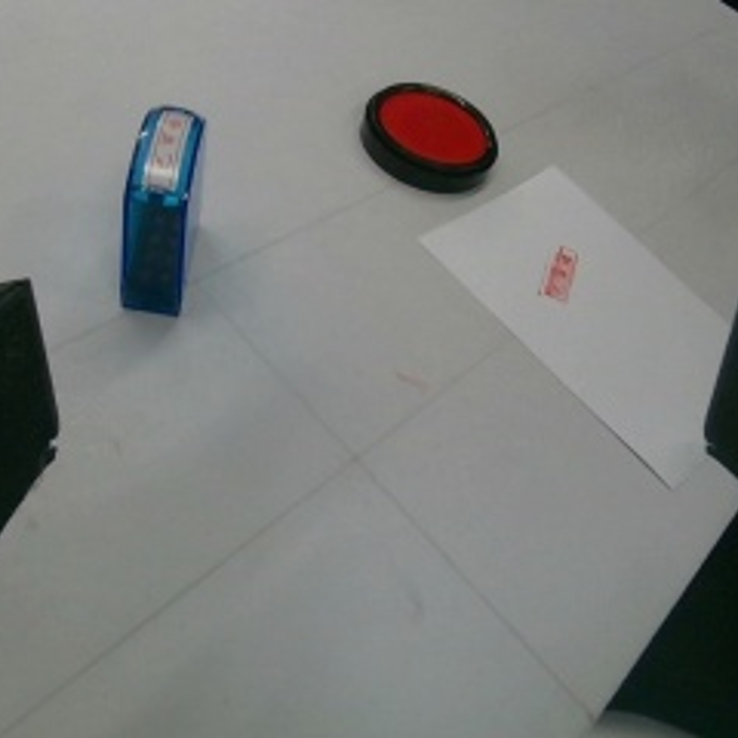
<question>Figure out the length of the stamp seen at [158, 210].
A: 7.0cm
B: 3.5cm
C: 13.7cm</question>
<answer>A</answer>
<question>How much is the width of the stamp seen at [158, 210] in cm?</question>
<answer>2.2cm</answer>
